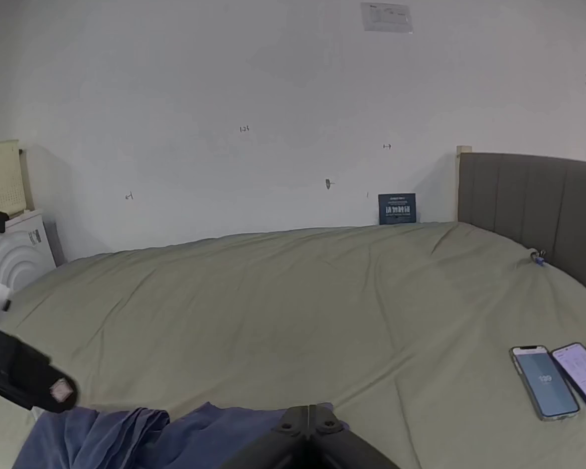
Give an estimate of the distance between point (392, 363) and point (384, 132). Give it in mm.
1067 mm

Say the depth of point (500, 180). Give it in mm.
774 mm

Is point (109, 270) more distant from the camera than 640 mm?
yes

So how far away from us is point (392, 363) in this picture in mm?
351 mm

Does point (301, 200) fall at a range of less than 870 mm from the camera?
no

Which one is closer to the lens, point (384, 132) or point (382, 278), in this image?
point (382, 278)

